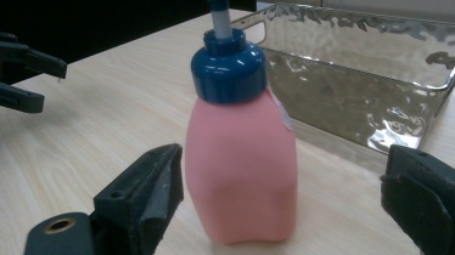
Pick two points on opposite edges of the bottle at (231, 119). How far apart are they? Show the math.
Real span: about 5.5 cm
Endpoints: (190, 119), (288, 119)
Span in pixels = 288 - 190 = 98 px
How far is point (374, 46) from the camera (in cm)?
34.5
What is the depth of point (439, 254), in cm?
7.2
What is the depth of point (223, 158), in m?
0.14
